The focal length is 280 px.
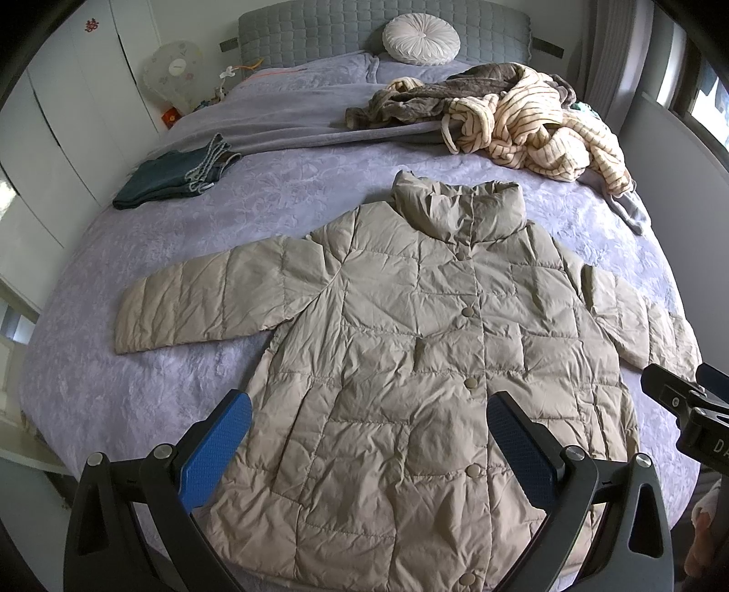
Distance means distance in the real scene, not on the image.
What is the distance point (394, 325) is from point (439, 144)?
0.520 m

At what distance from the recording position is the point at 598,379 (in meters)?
0.266

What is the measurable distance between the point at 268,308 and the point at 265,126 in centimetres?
62.9

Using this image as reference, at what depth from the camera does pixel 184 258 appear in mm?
439

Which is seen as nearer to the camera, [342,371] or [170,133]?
[342,371]

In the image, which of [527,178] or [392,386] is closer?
[392,386]

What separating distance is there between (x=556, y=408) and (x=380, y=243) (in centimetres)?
32.0

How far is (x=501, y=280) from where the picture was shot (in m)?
0.364

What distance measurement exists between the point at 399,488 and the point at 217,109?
1353 millimetres

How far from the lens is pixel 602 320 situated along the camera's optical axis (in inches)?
11.88

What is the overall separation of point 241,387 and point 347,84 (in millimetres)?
1056

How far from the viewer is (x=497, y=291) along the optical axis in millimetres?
356

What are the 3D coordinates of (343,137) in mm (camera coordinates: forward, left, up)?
(576, 52, 409)

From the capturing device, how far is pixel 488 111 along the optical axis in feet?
1.415

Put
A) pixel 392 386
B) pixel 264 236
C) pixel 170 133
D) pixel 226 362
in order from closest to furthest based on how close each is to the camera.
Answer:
pixel 392 386 → pixel 226 362 → pixel 264 236 → pixel 170 133

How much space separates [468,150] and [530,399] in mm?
552

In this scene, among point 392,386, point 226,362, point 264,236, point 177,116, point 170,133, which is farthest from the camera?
point 177,116

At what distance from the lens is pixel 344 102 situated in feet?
2.357

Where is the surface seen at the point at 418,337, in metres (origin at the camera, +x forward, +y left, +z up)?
(0.327, -0.063, -0.032)

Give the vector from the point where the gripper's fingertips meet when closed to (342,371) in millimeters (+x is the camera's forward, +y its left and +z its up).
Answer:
(185, 26, -36)

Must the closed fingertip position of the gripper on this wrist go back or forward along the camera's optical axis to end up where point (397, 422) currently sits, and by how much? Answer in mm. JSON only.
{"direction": "forward", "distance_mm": 139}

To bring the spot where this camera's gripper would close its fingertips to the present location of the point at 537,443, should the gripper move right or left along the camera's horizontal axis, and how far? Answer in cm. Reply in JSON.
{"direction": "right", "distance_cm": 5.5}

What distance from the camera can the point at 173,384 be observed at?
33.0 cm

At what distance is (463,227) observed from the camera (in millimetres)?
395

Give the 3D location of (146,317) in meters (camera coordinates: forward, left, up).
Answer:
(0.368, 0.366, -0.012)

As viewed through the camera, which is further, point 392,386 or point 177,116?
point 177,116

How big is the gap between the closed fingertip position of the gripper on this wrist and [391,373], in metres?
0.180
